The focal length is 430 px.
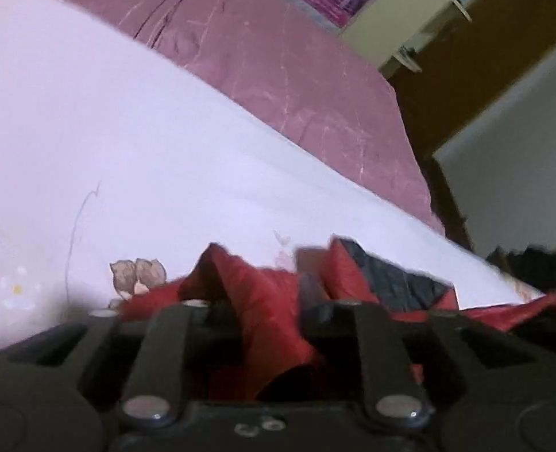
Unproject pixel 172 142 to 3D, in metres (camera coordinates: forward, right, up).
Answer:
(0.274, -0.070, 0.054)

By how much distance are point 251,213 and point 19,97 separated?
16.7 centimetres

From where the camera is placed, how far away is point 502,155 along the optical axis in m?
3.00

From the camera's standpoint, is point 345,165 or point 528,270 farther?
point 528,270

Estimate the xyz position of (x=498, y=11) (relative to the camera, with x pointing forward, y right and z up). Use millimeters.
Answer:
(2478, 1575, 1478)

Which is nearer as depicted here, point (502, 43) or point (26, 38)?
point (26, 38)

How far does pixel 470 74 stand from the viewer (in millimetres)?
2898

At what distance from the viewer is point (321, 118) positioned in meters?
1.16

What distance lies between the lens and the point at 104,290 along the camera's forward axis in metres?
0.19

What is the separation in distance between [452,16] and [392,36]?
72.5 centimetres

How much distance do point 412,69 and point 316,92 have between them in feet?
5.56

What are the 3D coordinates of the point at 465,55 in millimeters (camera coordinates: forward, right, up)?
(2772, 1385, 1218)

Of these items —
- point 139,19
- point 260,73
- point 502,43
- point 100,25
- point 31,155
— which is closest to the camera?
point 31,155

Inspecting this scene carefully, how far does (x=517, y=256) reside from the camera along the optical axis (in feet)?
7.14

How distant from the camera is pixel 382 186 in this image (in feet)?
3.86

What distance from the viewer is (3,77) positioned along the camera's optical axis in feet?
0.66

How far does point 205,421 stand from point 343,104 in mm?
1364

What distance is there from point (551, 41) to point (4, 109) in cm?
358.5

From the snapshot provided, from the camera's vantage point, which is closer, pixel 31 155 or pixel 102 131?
pixel 31 155

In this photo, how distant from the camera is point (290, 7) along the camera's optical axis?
1.62 metres

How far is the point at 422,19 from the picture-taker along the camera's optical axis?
213.7cm

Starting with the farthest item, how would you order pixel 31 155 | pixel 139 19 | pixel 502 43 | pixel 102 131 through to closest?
pixel 502 43
pixel 139 19
pixel 102 131
pixel 31 155

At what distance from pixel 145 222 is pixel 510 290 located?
1.931 ft
